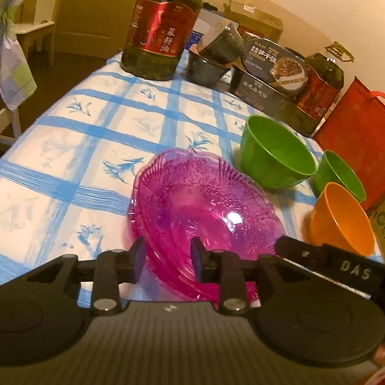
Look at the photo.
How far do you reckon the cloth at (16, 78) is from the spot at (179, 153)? ~692 millimetres.
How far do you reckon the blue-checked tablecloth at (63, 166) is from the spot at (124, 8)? ~1797 millimetres.
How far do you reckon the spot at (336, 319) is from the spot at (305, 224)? ~355 millimetres.
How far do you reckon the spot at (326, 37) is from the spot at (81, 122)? ~2046 millimetres.
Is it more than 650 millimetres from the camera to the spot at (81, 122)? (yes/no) No.
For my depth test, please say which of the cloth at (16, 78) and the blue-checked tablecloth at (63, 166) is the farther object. The cloth.
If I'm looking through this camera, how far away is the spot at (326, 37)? ~1267 millimetres.
